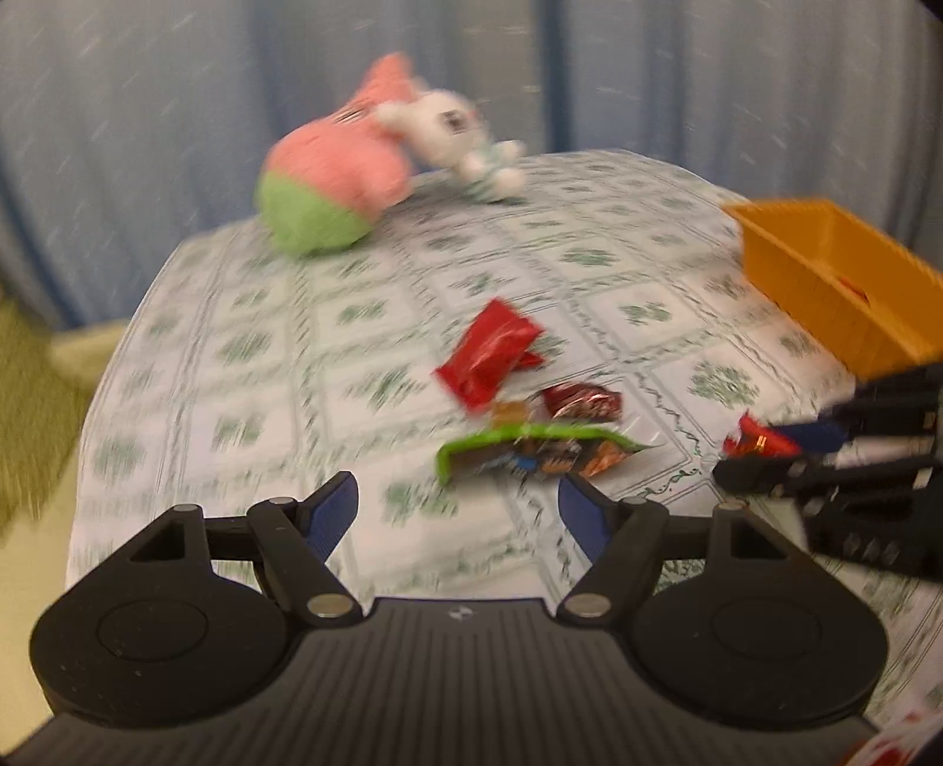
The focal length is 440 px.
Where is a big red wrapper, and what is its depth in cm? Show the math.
Position in the image: (493, 347)
Endpoints: (455, 396), (518, 314)
Apparent span = √((518 − 455)² + (396 − 314)²) = 103 px
Physical span ≈ 6.2 cm
Distance = focal length × physical span / apparent span = 440 × 6.2 / 103 = 26.5 cm
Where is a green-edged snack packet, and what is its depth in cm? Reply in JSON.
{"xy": [522, 448], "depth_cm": 19.9}
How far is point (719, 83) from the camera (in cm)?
63.7
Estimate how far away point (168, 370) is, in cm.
31.0
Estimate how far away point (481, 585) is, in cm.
17.7
